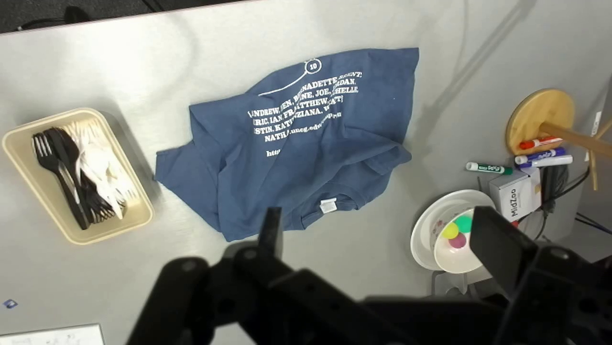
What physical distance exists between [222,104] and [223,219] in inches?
8.72

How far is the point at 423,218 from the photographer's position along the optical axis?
826mm

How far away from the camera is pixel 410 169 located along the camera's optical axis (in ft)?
2.532

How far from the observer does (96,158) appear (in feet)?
1.990

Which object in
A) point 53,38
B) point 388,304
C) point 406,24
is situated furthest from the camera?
point 406,24

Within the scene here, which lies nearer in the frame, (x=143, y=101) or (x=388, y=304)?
(x=388, y=304)

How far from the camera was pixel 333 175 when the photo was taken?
702 mm

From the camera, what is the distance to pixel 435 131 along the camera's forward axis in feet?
2.441

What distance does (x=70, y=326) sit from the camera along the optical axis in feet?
2.463

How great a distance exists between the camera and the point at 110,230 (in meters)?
0.636

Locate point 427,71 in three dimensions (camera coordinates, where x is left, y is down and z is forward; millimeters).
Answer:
(-233, -198, 680)

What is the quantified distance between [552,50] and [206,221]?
0.787 meters

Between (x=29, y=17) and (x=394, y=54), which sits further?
(x=29, y=17)

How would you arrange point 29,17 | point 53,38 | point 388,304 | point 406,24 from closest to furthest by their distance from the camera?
1. point 388,304
2. point 53,38
3. point 406,24
4. point 29,17

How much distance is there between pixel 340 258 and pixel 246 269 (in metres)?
0.756

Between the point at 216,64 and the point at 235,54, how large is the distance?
0.037 m

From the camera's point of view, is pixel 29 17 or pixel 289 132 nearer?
pixel 289 132

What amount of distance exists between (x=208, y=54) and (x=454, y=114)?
50.2 cm

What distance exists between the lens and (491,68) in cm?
70.8

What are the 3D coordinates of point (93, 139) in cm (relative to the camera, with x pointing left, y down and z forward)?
(36.1, -5.7, 59.3)

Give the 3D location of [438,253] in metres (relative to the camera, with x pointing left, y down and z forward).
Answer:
(-0.317, 0.194, 0.849)

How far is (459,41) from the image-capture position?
0.667 m

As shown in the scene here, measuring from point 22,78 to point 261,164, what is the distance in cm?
39.1
